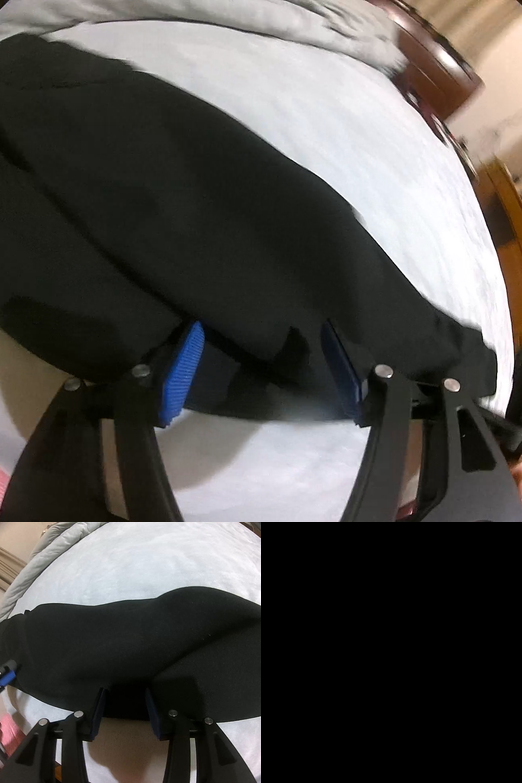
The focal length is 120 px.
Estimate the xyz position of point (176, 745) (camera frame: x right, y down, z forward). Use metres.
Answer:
(0.025, 0.048, 0.047)

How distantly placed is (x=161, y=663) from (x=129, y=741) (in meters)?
0.087

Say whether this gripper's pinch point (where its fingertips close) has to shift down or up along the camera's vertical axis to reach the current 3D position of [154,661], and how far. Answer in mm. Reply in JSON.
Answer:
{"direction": "up", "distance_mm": 34}

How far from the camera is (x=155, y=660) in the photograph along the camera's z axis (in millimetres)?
114

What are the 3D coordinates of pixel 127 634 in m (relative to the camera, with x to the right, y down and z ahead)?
(-0.004, -0.019, 0.125)

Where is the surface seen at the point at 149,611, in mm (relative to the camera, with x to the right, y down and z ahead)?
(21, -44, 128)

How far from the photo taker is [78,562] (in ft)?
0.919

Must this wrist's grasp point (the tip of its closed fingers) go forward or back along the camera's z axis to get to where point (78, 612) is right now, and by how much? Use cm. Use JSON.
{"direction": "forward", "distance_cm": 3.1}

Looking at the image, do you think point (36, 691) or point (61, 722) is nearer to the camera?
point (61, 722)

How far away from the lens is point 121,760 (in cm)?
9.6

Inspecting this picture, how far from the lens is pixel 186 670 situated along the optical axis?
0.349 feet

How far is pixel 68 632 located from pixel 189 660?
0.149 metres

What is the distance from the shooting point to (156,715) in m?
0.075

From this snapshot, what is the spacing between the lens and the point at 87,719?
0.230 ft

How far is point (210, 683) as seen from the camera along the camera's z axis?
0.095 metres

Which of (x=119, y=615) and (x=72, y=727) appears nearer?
(x=72, y=727)

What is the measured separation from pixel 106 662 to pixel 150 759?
11.5 cm

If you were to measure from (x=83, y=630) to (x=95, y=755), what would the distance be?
6.26 inches

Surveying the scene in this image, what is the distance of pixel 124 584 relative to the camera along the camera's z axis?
0.577ft

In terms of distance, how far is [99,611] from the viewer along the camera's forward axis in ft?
0.492

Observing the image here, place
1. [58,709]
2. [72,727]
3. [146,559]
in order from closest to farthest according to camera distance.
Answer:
[72,727]
[58,709]
[146,559]

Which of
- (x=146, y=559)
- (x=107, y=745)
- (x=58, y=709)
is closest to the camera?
(x=107, y=745)

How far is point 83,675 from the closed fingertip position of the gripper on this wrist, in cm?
5.2

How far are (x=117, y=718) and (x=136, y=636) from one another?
0.088 m

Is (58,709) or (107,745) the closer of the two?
(107,745)

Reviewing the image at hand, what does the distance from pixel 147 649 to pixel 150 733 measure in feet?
0.273

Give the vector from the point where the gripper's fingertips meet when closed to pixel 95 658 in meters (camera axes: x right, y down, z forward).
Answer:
(-0.034, -0.036, 0.001)
